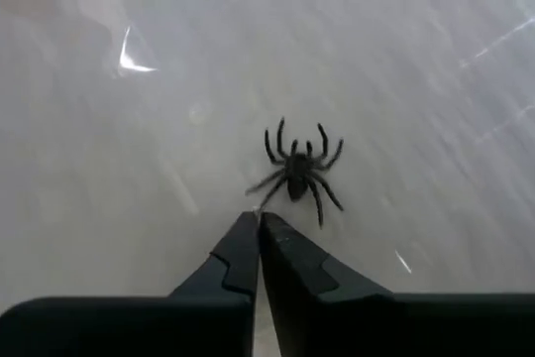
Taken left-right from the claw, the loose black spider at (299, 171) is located 11 millimetres to the right.
